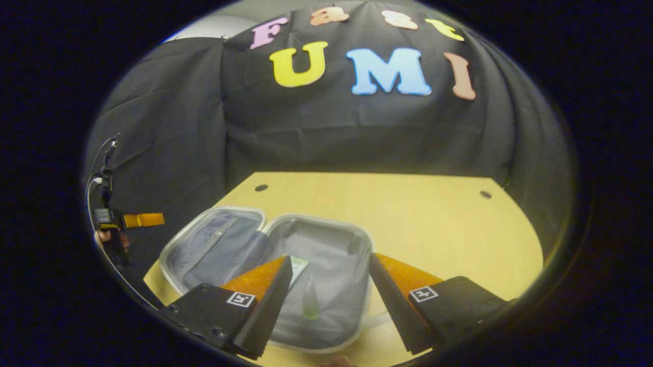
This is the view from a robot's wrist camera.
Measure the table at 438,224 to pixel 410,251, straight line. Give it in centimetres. 13 centimetres
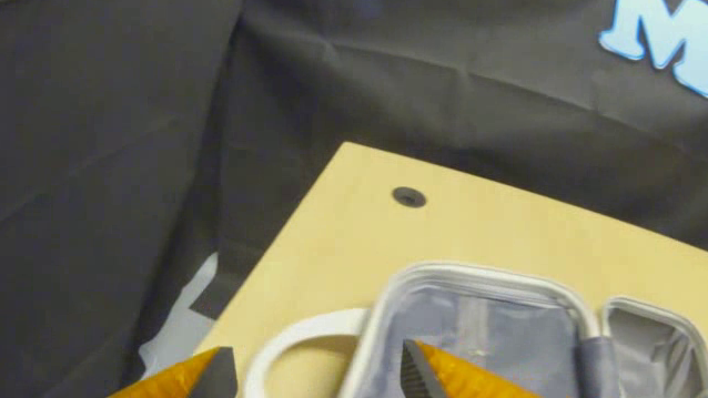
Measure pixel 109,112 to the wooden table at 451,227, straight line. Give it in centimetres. 72 centimetres
